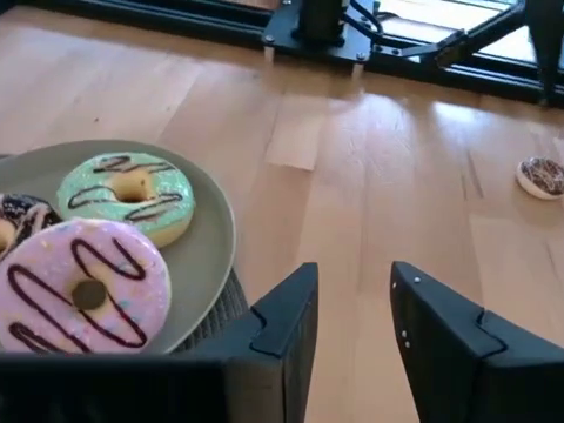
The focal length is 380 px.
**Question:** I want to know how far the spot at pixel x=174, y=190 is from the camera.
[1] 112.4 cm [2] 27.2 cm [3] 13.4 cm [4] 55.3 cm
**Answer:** 2

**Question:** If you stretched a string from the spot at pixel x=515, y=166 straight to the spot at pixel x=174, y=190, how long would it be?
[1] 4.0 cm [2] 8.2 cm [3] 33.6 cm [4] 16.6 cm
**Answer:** 3

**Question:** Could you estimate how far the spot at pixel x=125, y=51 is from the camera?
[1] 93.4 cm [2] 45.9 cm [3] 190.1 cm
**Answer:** 2

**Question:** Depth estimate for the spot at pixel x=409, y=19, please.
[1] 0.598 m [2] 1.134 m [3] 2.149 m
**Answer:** 1

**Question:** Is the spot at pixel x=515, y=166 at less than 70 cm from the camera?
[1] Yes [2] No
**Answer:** 1

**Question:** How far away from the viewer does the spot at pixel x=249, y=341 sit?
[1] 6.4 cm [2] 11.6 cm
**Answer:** 1

